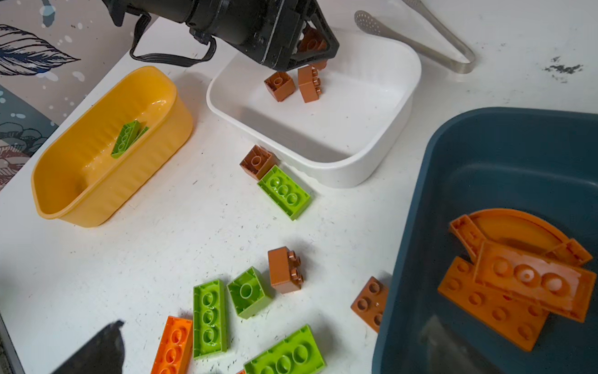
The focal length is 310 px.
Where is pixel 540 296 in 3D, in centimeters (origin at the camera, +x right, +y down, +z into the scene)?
(16.4, 6.9, 22.9)

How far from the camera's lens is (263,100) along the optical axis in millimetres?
440

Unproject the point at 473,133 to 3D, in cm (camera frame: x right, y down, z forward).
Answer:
(14.9, -4.5, 27.3)

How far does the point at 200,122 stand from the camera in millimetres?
469

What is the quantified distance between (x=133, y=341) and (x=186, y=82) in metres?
0.39

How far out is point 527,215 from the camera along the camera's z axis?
0.26 meters

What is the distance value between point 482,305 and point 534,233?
0.220 ft

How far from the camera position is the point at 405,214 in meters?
0.31

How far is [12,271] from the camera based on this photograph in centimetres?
45.1

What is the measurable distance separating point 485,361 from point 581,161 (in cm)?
26.0

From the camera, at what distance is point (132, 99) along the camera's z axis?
19.76 inches

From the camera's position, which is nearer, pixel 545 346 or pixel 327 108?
pixel 545 346

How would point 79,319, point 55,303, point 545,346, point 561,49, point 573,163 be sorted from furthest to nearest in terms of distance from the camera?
point 55,303
point 79,319
point 561,49
point 573,163
point 545,346

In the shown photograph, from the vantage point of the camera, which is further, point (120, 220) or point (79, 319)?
point (120, 220)

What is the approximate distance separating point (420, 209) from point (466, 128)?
0.08 metres

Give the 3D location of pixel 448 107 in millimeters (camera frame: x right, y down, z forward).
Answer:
(163, -83, 345)

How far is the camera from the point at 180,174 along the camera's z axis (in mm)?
430

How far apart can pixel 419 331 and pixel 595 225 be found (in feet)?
0.51

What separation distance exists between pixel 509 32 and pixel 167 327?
0.49 meters

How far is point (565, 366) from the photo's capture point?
23.0cm

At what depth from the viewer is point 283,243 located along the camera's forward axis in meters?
0.33

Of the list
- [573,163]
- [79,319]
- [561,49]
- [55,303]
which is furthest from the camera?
[55,303]

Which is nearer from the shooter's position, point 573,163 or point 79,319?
point 573,163
